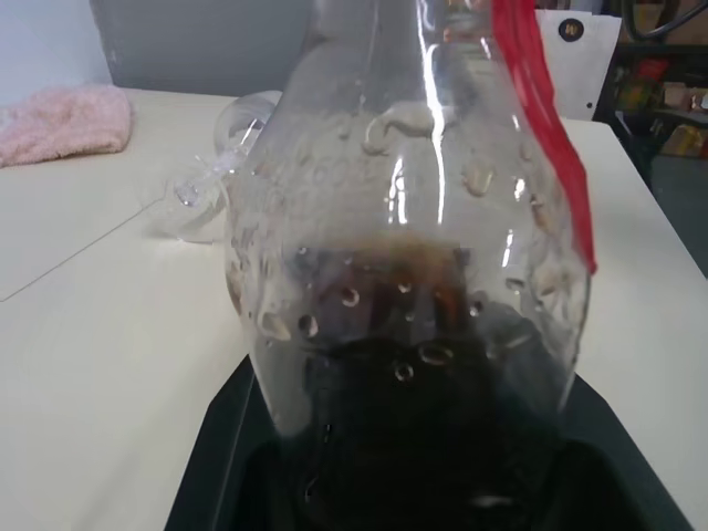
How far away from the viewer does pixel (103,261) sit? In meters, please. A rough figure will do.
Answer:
Pixel (103,261) sits about 0.28 m away.
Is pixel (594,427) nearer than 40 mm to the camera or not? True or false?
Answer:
False
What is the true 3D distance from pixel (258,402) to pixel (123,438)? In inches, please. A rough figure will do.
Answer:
Just about 5 in.
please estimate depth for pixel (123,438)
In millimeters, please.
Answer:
Maybe 171 mm.
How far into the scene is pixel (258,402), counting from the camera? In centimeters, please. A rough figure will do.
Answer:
Depth: 7 cm.
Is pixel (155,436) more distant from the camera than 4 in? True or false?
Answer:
True
